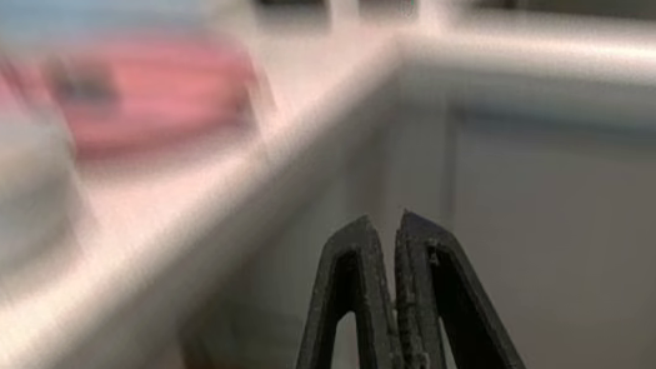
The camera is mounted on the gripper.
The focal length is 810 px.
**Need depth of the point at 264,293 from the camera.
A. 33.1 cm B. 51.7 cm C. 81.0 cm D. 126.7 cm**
C

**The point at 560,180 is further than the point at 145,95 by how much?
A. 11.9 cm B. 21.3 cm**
A

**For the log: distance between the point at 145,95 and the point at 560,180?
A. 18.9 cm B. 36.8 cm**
B

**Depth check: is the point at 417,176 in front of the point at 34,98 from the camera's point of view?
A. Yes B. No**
B

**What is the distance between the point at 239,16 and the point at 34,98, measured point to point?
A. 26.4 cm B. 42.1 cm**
A

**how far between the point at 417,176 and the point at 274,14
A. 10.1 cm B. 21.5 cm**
B

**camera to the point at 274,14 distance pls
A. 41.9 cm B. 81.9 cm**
B

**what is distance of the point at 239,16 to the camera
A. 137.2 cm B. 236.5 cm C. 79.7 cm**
C

